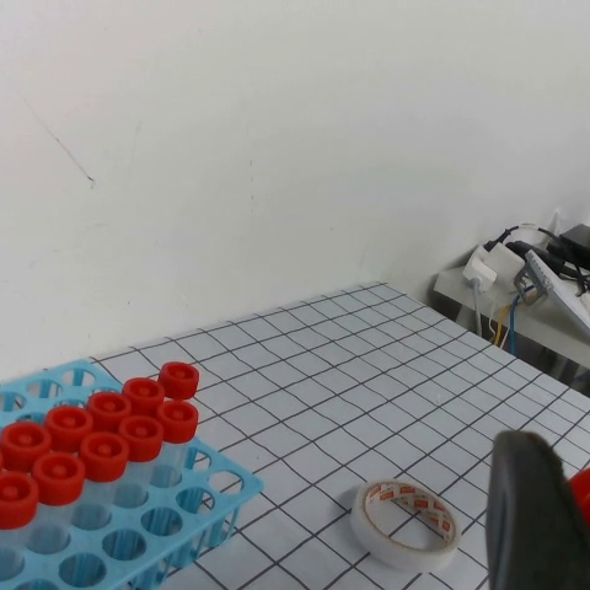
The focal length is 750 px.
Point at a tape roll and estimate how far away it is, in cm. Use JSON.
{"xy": [406, 558], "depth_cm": 54.1}
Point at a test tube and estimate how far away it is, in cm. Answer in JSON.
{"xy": [10, 492], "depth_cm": 40.0}
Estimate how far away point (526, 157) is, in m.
1.26
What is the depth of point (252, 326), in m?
0.83
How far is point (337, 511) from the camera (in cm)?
57.7
